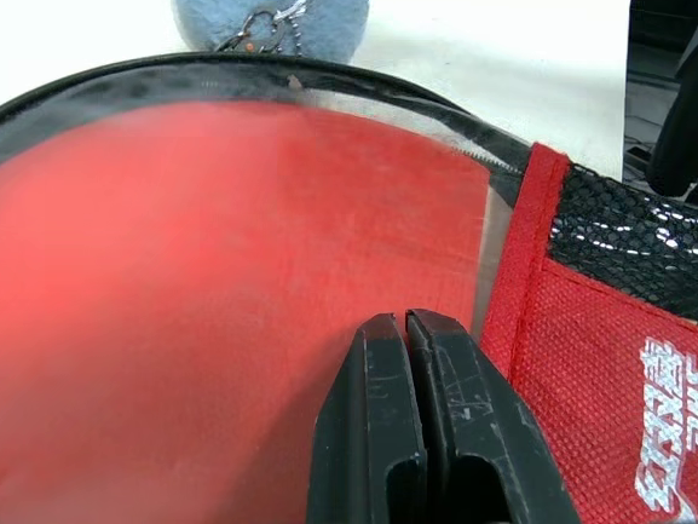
Nearer to camera: the spot at <121, 422>, or the spot at <71, 128>?
the spot at <121, 422>
How distant is the spot at <428, 212> from the spot at <489, 439>?
around 0.080 m
Depth-wise, which is further back, the spot at <489, 439> or the spot at <566, 413>?
the spot at <566, 413>
